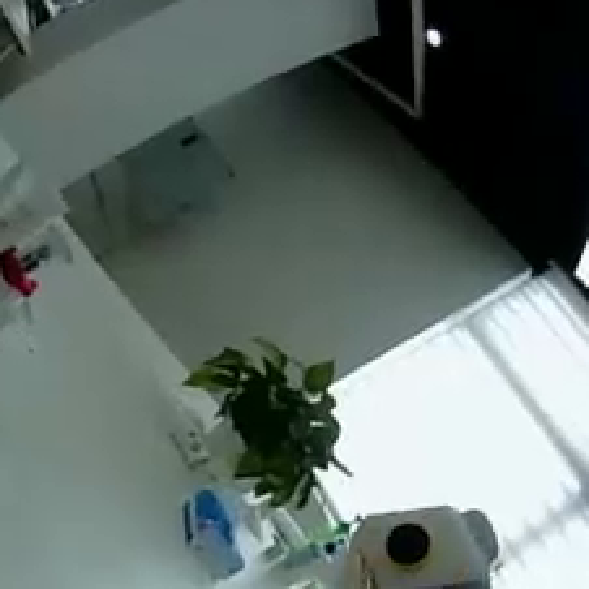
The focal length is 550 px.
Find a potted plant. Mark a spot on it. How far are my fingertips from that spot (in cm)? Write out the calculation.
Where the fingertips would meet: at (341, 571), depth ≈ 12.4 cm
Potted plant: at (272, 400), depth ≈ 108.7 cm
Forward = object depth - fingertip depth = 108.7 - 12.4 = 96.3 cm
Right of the fingertips ≈ -15.5 cm
Down from the fingertips ≈ 3.1 cm
Distance = sqrt(forward^2 + right^2 + down^2) = sqrt(96.3^2 + (-15.5)^2 + 3.1^2) = 97.6 cm
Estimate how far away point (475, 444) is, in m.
2.56
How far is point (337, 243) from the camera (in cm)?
300.6
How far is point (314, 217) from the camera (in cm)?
308.5
